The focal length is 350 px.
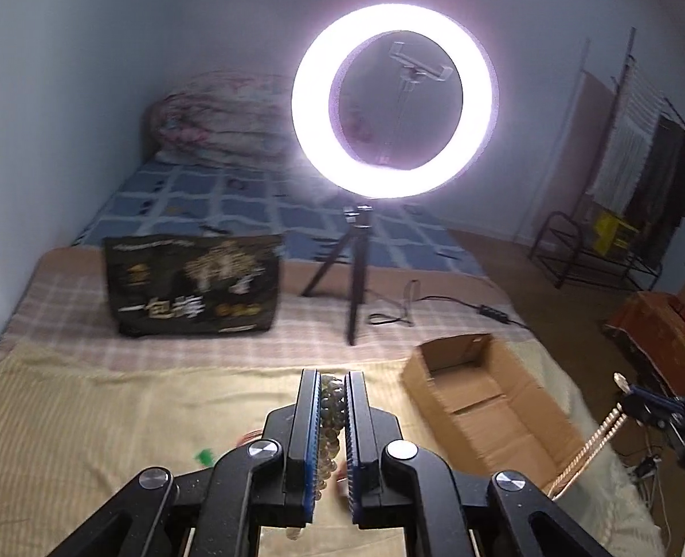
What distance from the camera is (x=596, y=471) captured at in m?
0.385

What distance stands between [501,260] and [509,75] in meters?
1.078

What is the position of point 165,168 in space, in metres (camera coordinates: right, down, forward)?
(-0.568, -0.363, 1.007)

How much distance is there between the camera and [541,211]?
84.76 inches

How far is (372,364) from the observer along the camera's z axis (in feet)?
1.598

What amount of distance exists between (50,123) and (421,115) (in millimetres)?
598

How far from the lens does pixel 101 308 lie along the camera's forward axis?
1.430ft

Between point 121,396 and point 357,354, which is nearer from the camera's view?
point 121,396

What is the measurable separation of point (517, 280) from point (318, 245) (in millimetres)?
1360

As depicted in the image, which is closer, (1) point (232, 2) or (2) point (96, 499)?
(2) point (96, 499)

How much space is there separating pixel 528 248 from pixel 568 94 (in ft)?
3.619

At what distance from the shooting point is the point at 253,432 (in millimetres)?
354

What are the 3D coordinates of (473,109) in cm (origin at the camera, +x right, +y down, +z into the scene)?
(17.6, -22.4, 40.9)

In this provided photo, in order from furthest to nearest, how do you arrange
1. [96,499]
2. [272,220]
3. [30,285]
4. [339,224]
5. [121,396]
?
[339,224]
[272,220]
[30,285]
[121,396]
[96,499]

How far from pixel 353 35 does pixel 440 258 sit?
669mm

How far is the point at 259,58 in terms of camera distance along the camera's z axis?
1266mm

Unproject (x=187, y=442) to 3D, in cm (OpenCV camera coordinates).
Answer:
(-16.4, 17.4, 32.0)

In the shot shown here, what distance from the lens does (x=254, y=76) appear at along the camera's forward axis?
1.019 m

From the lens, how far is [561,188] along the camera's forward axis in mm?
2070

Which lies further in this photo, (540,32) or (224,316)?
(540,32)

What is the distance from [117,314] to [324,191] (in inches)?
32.74

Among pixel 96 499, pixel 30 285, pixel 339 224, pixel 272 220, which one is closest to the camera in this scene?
pixel 96 499

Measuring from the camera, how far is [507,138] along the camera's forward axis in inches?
71.22
